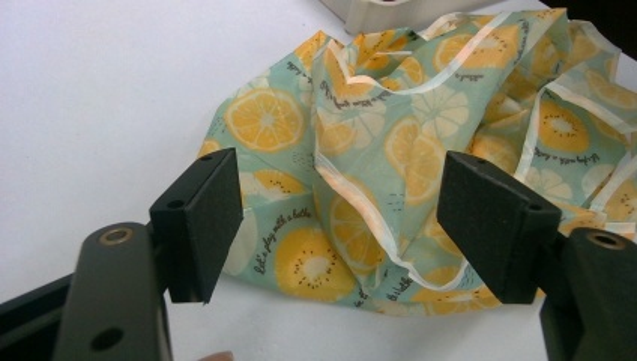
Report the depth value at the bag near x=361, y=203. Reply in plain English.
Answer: The bag near x=361, y=203 is at a depth of 15.1 cm.
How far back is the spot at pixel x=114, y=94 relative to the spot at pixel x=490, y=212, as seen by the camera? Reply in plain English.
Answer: Along the depth axis, the spot at pixel x=114, y=94 lies beyond the spot at pixel x=490, y=212 by 14.5 cm.
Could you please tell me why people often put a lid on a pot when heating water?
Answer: A lid keeps heat in, so the water boils sooner.
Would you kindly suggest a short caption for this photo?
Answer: Gripper over crumpled fruit-print material
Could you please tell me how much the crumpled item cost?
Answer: The photo can't show its price.
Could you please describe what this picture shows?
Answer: A crumpled, thin green item printed with yellow and orange fruit slices lies on a white surface, between the black jaws of a gripper.
